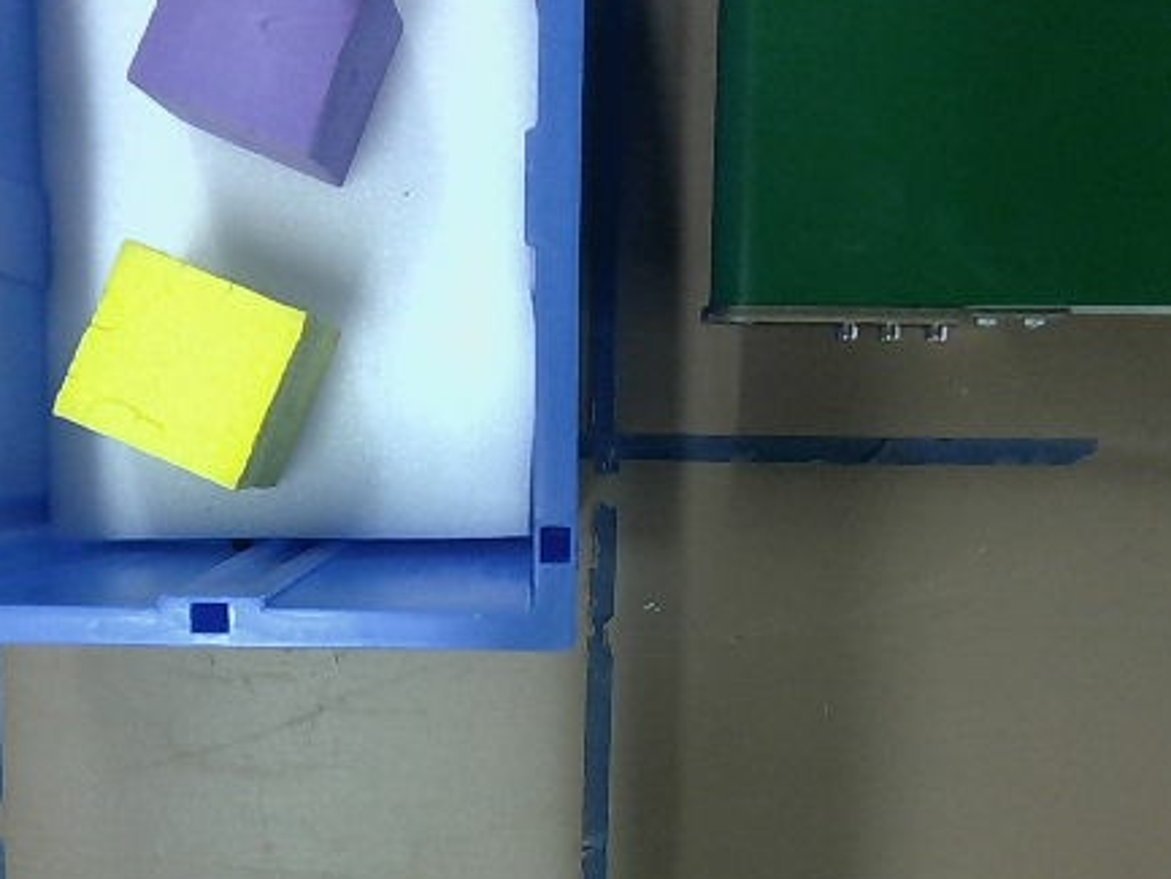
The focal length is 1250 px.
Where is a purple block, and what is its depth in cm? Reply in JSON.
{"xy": [271, 36], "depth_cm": 36.3}
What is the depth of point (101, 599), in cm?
35.7
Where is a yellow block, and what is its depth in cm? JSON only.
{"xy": [198, 369], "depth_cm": 37.7}
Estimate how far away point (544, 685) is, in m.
0.48
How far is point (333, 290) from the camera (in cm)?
43.2
